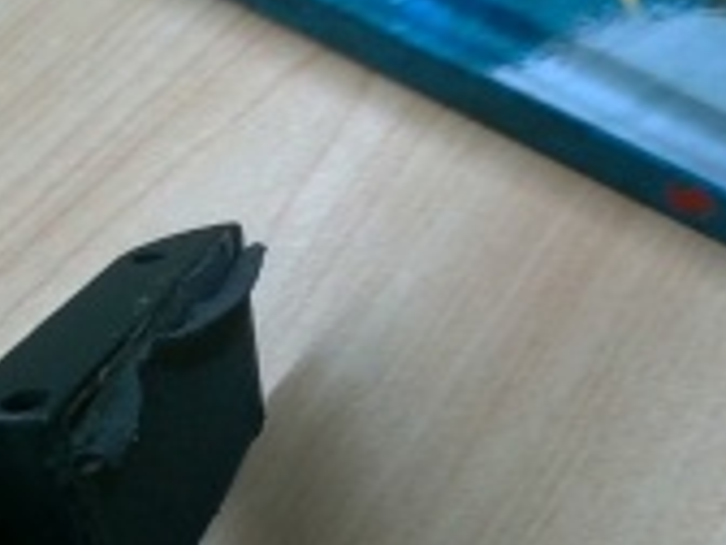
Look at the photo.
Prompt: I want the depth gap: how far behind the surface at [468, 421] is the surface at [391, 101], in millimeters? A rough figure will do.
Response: 22 millimetres

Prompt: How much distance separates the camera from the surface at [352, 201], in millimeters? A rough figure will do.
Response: 118 millimetres

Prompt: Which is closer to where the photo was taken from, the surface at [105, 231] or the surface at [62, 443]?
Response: the surface at [62, 443]

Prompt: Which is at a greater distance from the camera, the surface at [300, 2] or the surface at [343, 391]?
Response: the surface at [300, 2]

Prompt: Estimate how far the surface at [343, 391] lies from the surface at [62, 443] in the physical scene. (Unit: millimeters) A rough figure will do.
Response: 46 millimetres

